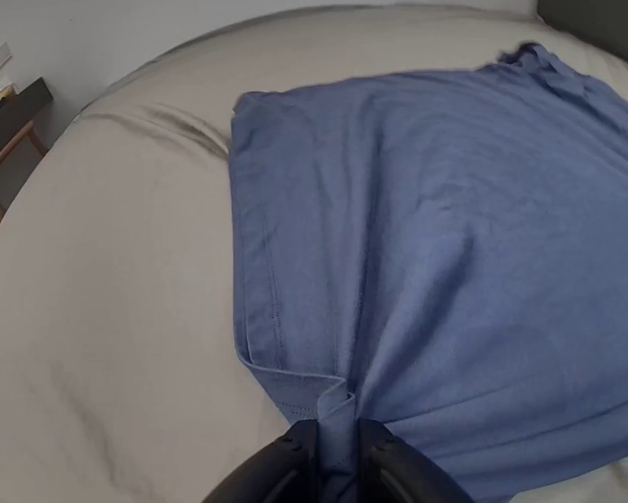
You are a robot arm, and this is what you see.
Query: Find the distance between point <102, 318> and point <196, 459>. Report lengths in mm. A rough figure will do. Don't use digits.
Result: One hundred forty-nine millimetres.
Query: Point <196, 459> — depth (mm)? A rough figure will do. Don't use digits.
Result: One hundred thirty-two millimetres.
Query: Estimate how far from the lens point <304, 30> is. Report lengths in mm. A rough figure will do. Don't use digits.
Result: Seven hundred twenty-three millimetres.
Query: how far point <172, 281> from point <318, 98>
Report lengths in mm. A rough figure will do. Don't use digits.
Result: Two hundred fifty-seven millimetres.
